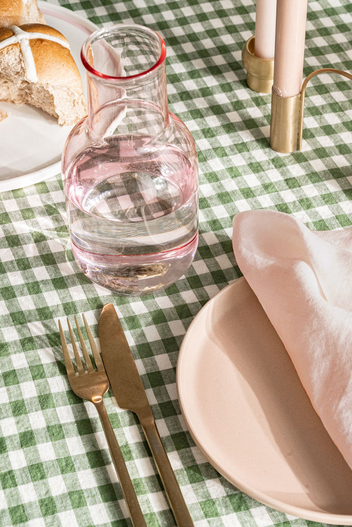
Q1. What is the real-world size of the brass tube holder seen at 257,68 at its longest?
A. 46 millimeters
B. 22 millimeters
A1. A

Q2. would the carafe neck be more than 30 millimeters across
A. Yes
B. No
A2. A

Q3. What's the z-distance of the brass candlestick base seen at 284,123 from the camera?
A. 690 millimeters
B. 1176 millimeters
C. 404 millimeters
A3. A

